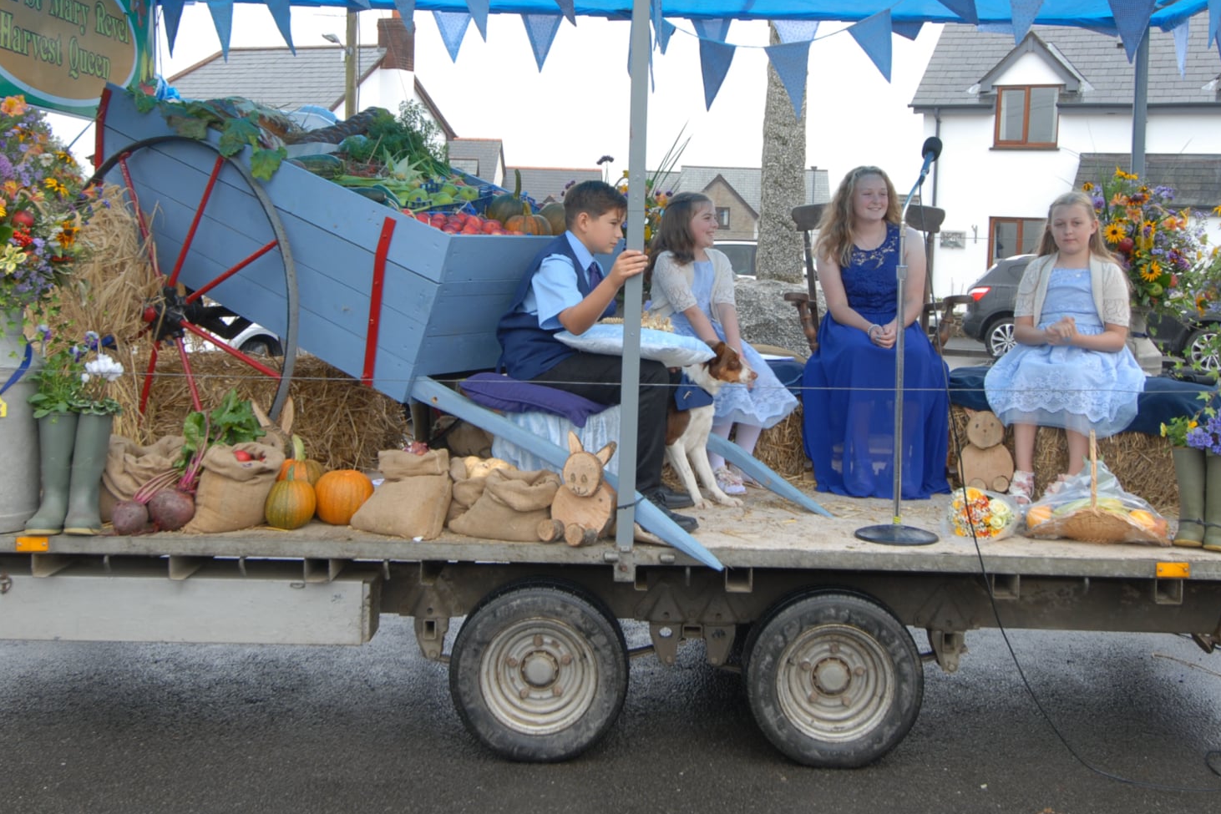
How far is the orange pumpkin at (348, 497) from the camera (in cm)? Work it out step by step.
Edge pixels: (315, 492), (373, 492)
Actual size ≈ 21.4 cm
Size in the image = 373 − 315 = 58 px
Focal length ≈ 1120 px
Distance = focal length × actual size / size in the image = 1120 × 21.4 / 58 = 413.2 cm
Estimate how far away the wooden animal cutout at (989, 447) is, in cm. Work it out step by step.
Edge pixels: (986, 410), (986, 489)
Actual size ≈ 35.4 cm
Size in the image = 489 − 410 = 79 px
Distance = focal length × actual size / size in the image = 1120 × 35.4 / 79 = 501.9 cm
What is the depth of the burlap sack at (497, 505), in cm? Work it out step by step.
Edge pixels: (448, 524), (550, 524)
Actual size ≈ 36.1 cm
Size in the image = 550 − 448 = 102 px
Distance = focal length × actual size / size in the image = 1120 × 36.1 / 102 = 396.4 cm
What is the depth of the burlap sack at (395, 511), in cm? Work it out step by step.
Edge pixels: (352, 515), (445, 518)
Actual size ≈ 33.2 cm
Size in the image = √((445 − 352)² + (518 − 515)²) = 93 px
Distance = focal length × actual size / size in the image = 1120 × 33.2 / 93 = 399.8 cm
